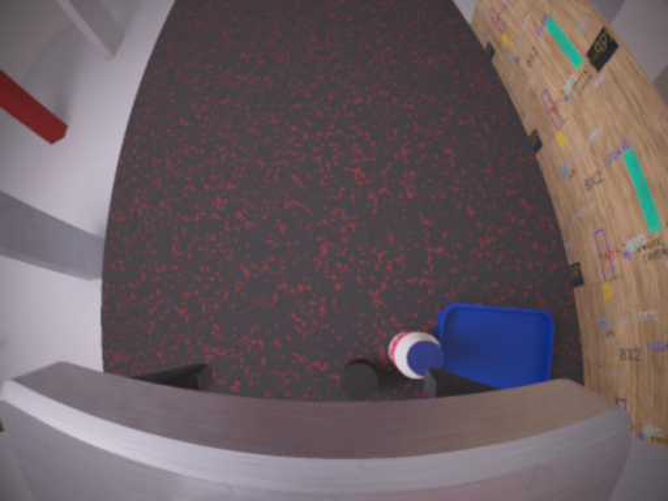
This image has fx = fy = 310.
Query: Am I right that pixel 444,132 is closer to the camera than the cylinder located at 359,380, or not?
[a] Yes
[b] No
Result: [b] No
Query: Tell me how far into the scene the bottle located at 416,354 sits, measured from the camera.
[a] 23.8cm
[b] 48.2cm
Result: [a] 23.8cm
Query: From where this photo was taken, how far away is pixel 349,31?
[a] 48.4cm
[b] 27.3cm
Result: [a] 48.4cm
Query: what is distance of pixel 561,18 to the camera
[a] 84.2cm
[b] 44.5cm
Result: [b] 44.5cm
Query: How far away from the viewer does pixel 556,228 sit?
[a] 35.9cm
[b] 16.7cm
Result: [a] 35.9cm
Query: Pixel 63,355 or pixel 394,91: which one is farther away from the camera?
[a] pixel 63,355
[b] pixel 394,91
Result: [a] pixel 63,355
